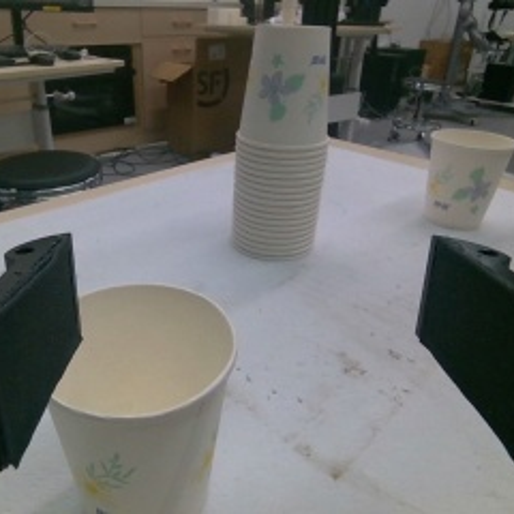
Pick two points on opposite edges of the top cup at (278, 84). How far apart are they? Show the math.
True size ≈ 5.6 cm
Edges: (246, 83), (325, 86)
Size in pixels = √((325 - 246)² + (86 - 83)²) = 79 px
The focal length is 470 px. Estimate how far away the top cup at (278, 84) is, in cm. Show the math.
Depth = focal length × true size / size in pixels = 470 × 5.6 / 79 = 33.3 cm
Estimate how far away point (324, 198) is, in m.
0.51
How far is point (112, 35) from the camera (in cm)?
259.4
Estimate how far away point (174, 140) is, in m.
2.84
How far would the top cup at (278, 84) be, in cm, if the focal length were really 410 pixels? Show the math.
Depth = focal length × true size / size in pixels = 410 × 5.6 / 79 = 29.1 cm
